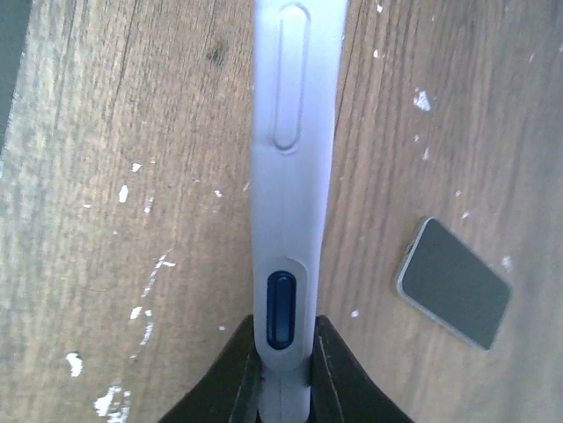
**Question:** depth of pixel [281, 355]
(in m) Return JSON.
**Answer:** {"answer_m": 0.072}

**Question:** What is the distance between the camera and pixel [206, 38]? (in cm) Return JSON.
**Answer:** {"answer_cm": 19.3}

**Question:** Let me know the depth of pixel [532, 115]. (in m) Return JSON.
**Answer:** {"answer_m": 0.352}

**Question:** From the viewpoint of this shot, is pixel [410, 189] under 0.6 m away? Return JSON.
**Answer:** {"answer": true}

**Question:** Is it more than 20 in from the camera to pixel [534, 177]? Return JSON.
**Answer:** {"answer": false}

